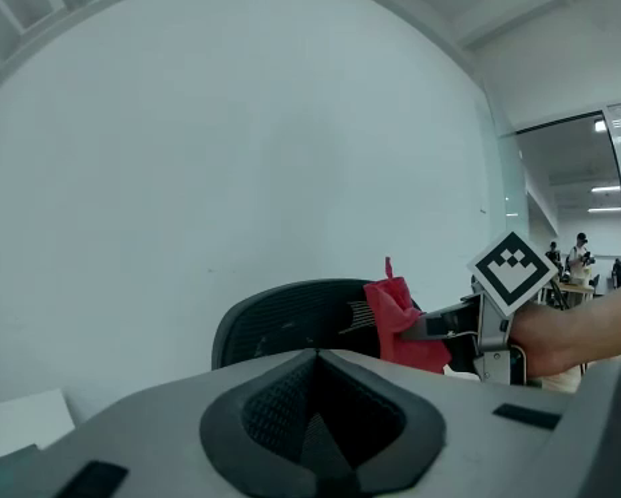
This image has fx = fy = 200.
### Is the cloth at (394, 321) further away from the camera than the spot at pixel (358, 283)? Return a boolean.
False

